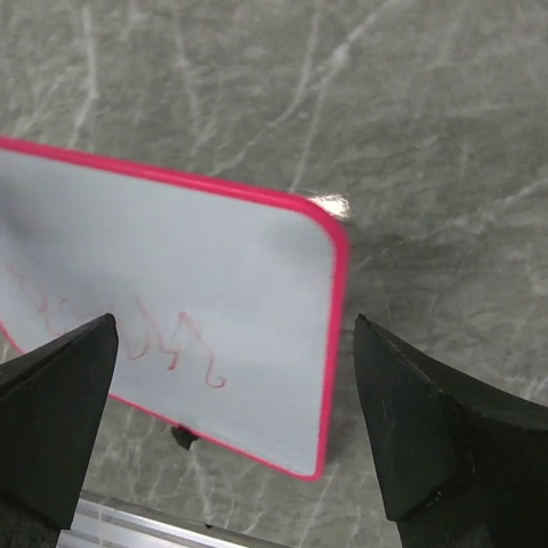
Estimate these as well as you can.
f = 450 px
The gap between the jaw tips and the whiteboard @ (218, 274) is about 102mm.
